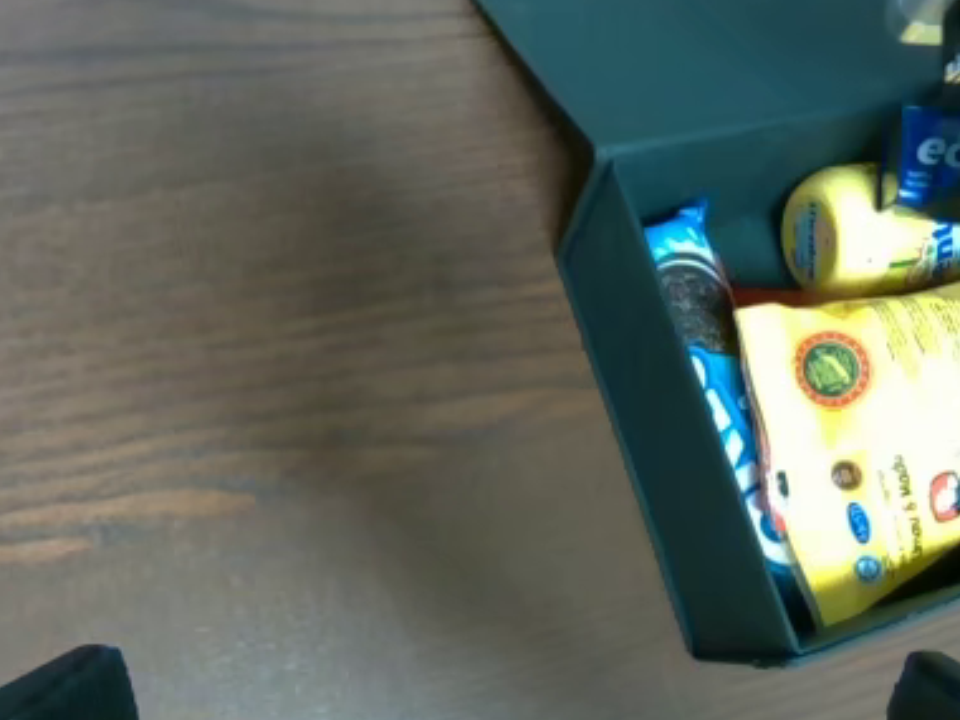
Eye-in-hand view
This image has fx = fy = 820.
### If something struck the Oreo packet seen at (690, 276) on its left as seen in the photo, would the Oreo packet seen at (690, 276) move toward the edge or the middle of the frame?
The edge.

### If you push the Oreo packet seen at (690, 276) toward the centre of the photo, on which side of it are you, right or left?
Right.

